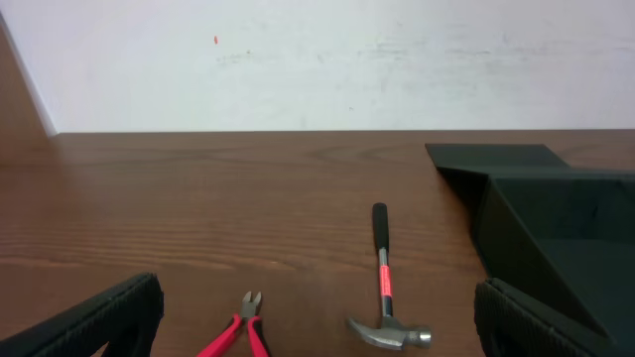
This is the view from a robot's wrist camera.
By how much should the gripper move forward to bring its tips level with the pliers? 4.0 inches
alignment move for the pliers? 2.0 inches left, 5.7 inches down
